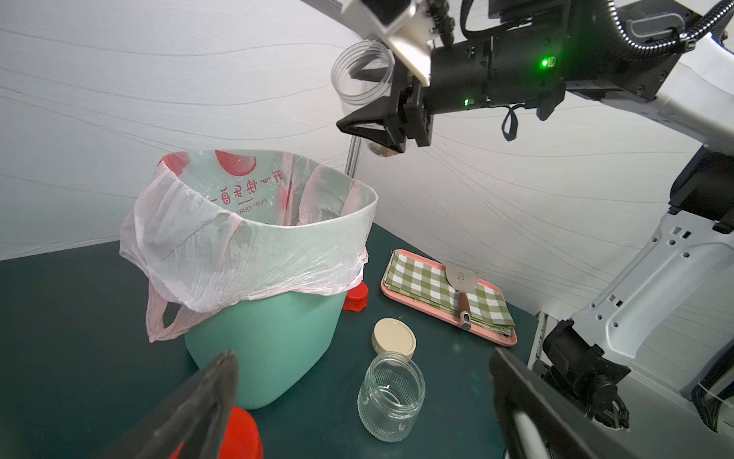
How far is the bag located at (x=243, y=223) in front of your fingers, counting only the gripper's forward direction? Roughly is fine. ~12cm
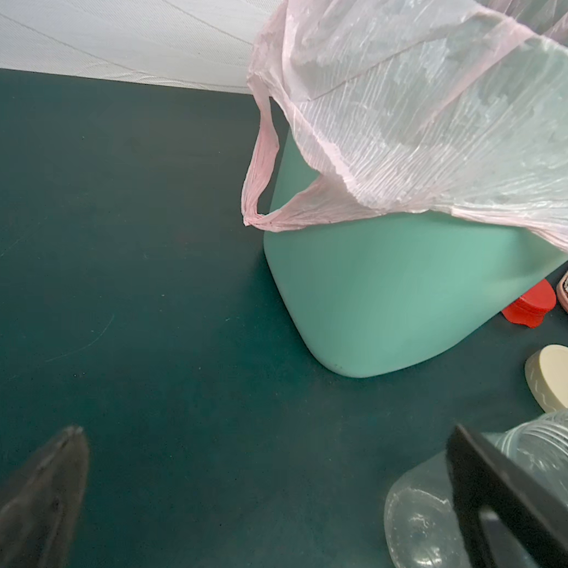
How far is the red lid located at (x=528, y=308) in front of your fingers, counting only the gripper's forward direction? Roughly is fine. ~27cm
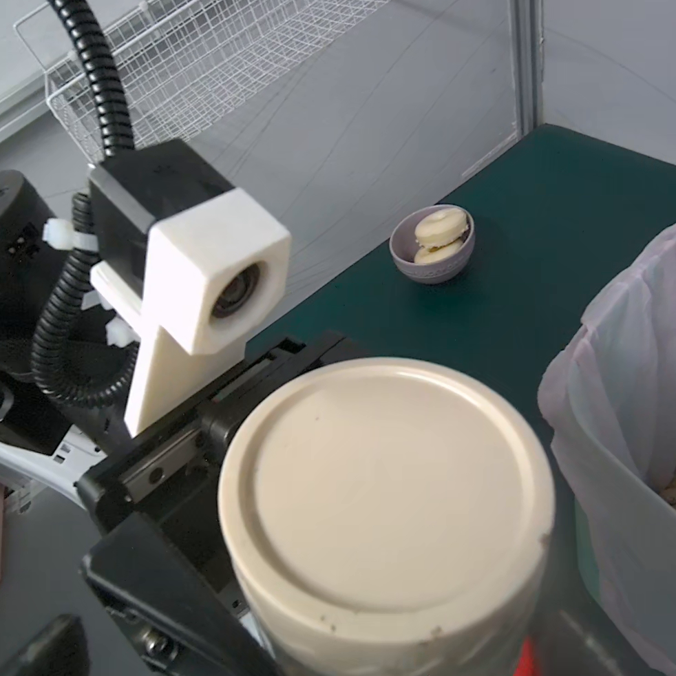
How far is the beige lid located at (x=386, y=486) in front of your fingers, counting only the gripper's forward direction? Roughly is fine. ~2cm
